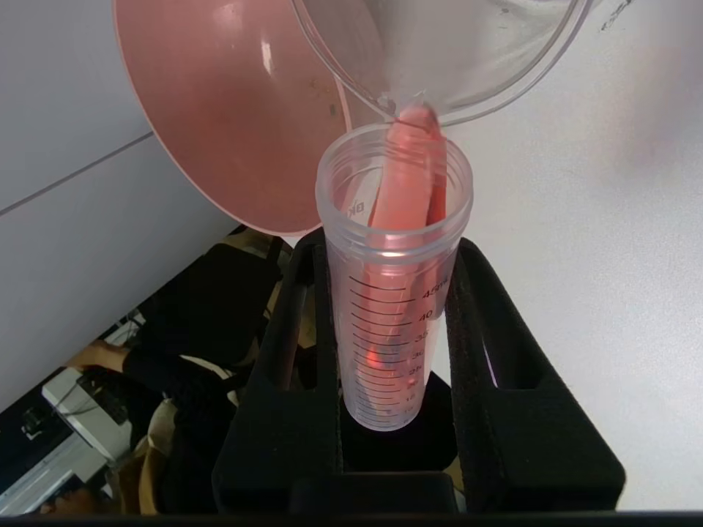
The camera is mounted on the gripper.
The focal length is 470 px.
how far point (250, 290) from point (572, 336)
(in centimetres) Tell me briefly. The 3D distance between point (250, 290) and point (572, 336) comes to 100.1 centimetres.
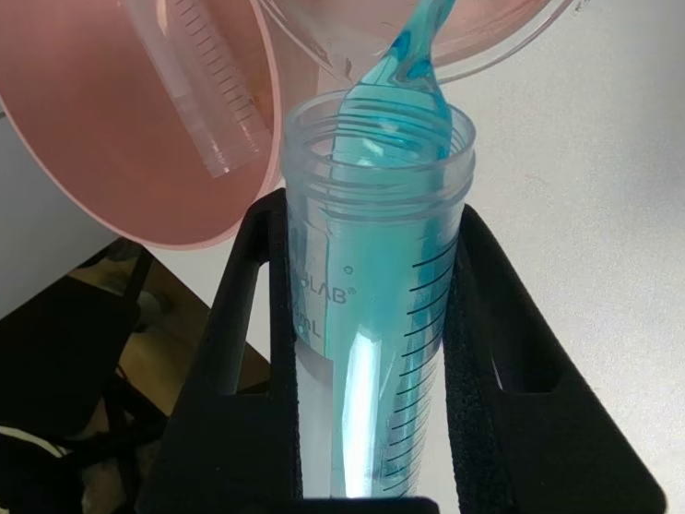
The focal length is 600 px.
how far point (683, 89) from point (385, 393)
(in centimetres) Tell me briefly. The 3D distance between point (683, 89) and point (385, 393) comes to 15.7 centimetres.
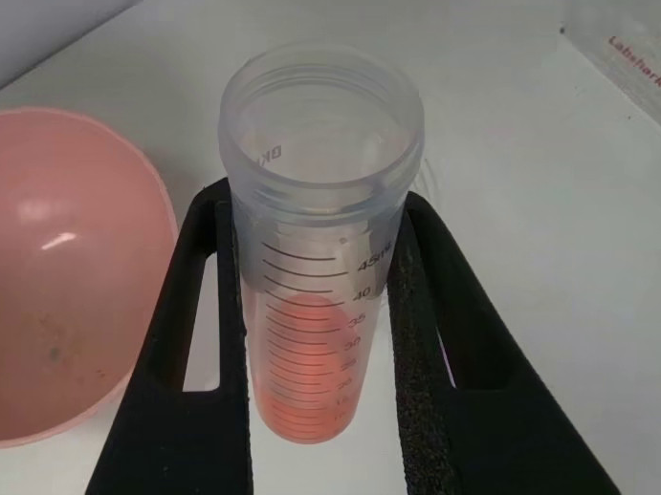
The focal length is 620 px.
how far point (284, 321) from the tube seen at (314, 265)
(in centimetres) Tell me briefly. The 3D distance between point (284, 321) and the tube seen at (314, 265) comes to 1.9 centimetres.
